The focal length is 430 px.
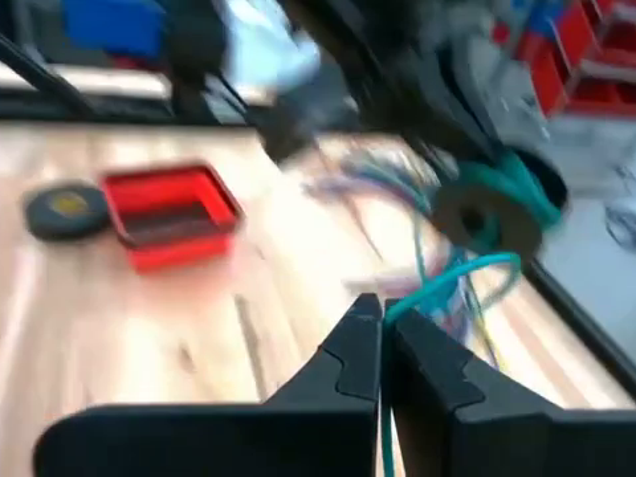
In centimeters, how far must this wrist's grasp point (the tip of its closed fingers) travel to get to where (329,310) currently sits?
32.2

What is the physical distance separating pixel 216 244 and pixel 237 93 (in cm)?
33.3

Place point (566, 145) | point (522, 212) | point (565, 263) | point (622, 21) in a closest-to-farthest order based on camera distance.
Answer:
point (522, 212), point (565, 263), point (622, 21), point (566, 145)

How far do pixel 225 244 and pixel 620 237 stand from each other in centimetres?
244.4

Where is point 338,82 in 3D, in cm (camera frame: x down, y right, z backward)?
(-7.1, 1.0, -19.6)

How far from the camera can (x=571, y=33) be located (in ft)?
8.627

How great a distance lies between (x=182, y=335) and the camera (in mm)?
373

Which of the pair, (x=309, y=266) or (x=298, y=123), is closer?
(x=298, y=123)

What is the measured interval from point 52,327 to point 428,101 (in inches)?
13.22

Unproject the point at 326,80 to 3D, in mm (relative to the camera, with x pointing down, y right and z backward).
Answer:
(-72, 4, -194)

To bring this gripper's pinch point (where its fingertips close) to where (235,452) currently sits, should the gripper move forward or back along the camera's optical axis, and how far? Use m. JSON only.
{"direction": "back", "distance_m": 0.073}

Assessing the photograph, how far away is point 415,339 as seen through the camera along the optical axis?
79 millimetres

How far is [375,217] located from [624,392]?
33.4 cm

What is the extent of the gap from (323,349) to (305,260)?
1.314 ft

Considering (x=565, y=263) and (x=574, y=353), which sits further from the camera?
(x=565, y=263)

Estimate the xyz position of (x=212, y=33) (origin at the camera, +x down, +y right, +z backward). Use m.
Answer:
(-0.267, -0.137, -0.567)

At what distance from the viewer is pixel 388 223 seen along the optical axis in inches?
22.05

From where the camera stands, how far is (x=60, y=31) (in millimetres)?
2146

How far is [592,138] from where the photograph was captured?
10.955 ft

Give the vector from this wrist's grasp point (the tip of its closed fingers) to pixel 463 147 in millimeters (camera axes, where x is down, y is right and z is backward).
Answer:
(-69, 63, -124)

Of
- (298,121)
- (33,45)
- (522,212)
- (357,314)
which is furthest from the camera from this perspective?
(33,45)

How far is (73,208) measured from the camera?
43.9cm

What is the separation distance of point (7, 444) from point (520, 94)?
354.5cm

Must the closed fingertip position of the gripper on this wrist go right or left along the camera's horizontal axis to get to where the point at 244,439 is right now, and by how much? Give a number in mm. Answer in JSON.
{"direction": "left", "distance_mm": 23}

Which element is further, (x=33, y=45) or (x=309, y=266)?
(x=33, y=45)

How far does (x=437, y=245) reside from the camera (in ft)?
1.777

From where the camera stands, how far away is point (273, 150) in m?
0.219
